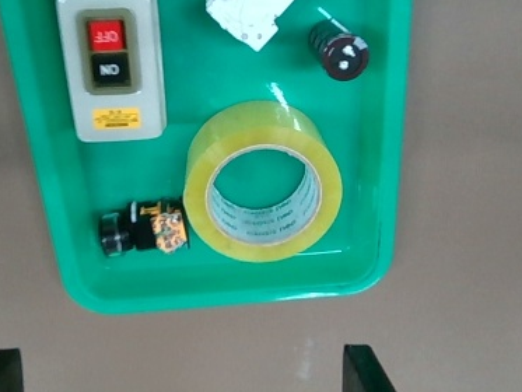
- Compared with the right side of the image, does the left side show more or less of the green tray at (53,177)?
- more
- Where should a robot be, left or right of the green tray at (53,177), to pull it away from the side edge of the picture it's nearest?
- right
